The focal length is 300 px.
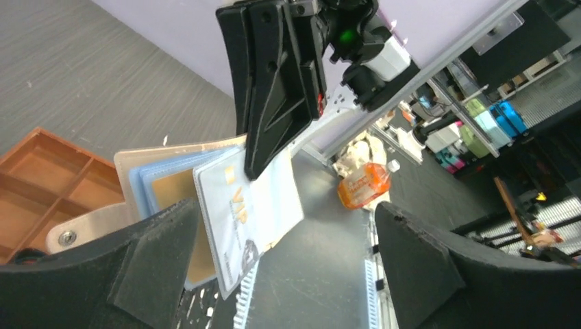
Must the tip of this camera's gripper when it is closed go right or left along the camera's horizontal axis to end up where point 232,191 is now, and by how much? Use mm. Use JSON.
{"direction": "left", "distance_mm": 36}

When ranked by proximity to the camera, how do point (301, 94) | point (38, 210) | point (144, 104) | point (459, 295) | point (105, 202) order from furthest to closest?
point (144, 104) > point (105, 202) > point (38, 210) > point (301, 94) > point (459, 295)

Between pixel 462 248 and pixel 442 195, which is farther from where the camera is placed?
pixel 442 195

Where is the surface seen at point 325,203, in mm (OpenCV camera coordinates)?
(106, 109, 881)

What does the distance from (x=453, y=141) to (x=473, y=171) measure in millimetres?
574

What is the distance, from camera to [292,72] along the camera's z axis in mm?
229

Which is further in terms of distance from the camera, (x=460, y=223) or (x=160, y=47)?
(x=460, y=223)

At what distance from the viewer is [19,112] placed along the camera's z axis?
1.611 ft

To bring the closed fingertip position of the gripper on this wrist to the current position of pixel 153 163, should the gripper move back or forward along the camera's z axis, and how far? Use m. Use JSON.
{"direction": "forward", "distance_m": 0.035}

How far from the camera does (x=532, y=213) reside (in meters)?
2.697

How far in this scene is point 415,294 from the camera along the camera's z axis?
0.099 m

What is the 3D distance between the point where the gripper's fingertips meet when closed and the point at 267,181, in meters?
0.092

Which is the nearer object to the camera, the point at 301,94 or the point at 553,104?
the point at 301,94

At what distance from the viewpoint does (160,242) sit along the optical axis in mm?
104

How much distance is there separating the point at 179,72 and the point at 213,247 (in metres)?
0.731

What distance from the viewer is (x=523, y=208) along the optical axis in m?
2.661

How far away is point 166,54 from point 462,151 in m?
4.493

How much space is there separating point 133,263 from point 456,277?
0.090 metres

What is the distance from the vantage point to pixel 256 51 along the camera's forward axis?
0.211 m

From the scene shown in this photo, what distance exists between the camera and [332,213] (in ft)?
2.872

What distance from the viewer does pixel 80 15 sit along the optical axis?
68.7 centimetres

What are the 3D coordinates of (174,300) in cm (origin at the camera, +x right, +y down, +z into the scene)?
(-4.6, 5.3, 11.7)

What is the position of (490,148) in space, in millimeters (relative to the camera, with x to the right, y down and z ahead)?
(667, -60, 976)

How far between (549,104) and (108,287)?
5.209 meters

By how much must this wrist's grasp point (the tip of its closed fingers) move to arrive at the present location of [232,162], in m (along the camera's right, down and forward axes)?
(-0.037, -0.021, 0.052)

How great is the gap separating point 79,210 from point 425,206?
3.499 meters

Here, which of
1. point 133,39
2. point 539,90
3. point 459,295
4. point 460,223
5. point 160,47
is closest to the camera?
point 459,295
